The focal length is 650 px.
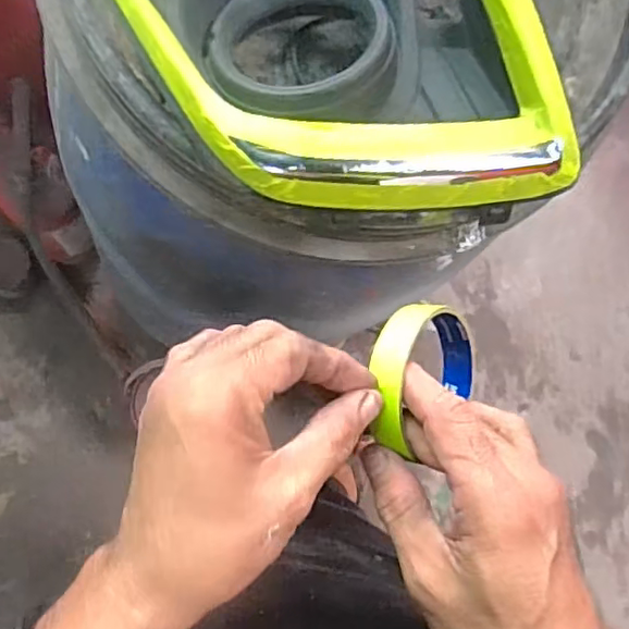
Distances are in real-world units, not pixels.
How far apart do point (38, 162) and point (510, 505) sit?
750mm

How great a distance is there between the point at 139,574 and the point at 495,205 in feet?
0.989

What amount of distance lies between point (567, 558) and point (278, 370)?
15.1 centimetres

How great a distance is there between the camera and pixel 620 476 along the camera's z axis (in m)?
1.474

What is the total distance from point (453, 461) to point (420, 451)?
0.029 m

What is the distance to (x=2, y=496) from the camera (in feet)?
4.006

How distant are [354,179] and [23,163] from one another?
23.73 inches

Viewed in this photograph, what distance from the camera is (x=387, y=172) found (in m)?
0.376

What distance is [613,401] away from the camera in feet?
4.928

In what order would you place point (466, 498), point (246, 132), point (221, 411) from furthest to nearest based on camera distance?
point (246, 132)
point (466, 498)
point (221, 411)

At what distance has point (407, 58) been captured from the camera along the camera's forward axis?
405 millimetres

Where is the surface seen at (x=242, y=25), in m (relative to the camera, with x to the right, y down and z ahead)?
(-0.045, -0.166, 0.398)

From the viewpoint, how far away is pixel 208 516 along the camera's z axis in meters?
0.247

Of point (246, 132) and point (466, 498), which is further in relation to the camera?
point (246, 132)

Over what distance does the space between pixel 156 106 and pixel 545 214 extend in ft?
4.061

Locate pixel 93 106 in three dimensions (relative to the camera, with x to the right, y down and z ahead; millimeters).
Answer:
(-142, -129, 416)

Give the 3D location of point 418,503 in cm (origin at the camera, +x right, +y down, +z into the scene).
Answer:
(4.8, 9.1, 30.6)

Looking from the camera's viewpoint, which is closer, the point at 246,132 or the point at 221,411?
the point at 221,411

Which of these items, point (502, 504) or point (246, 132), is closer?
point (502, 504)

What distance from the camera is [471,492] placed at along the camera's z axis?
0.279m

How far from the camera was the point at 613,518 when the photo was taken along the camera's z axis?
1.453 m

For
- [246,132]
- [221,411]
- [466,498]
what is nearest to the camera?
[221,411]

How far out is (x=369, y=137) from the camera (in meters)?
0.376
